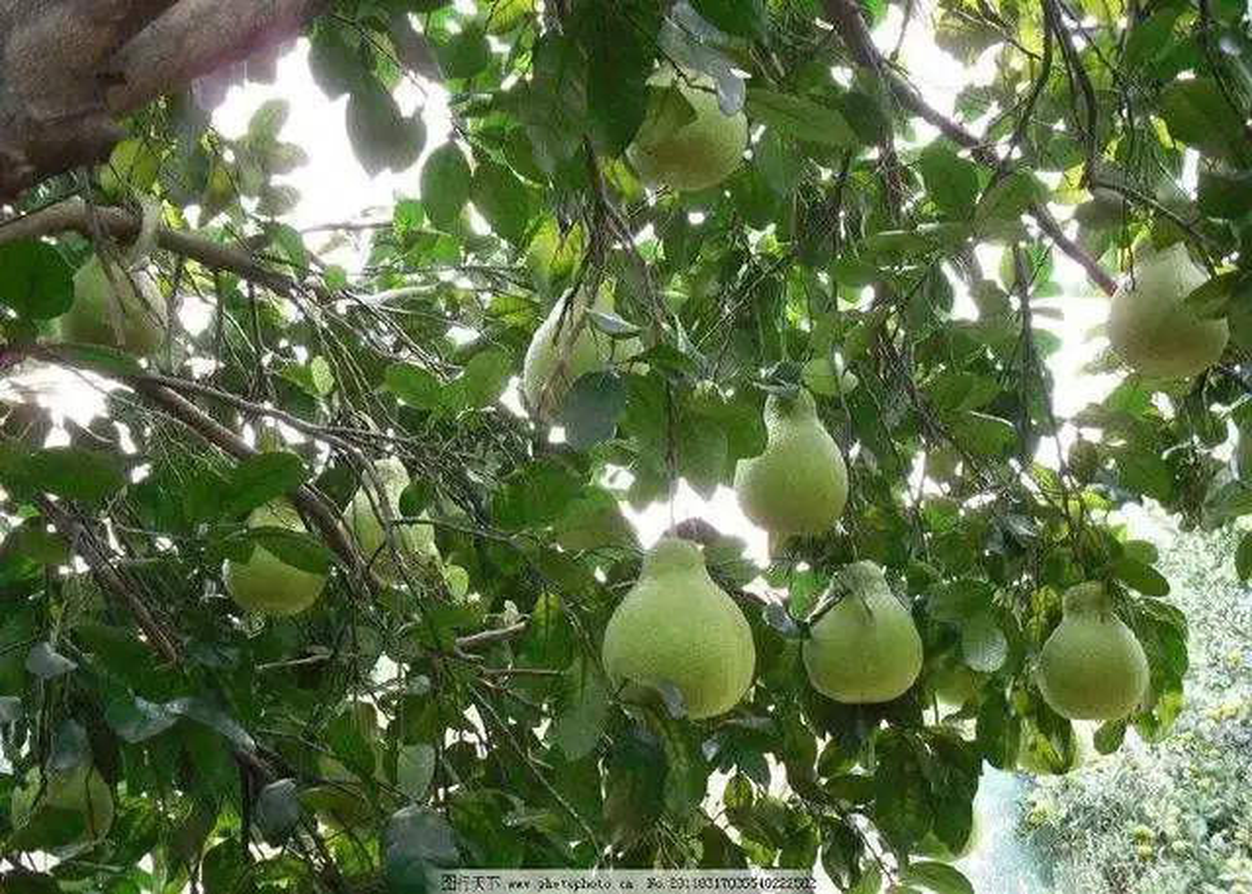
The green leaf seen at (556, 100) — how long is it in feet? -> 0.4
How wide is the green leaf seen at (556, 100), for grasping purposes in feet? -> 0.2
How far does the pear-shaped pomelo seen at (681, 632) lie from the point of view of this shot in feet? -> 6.6
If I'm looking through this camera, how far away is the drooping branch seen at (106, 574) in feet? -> 7.2
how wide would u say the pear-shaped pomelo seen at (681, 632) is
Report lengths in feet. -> 0.5
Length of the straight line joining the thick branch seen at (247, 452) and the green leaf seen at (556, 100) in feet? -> 2.7
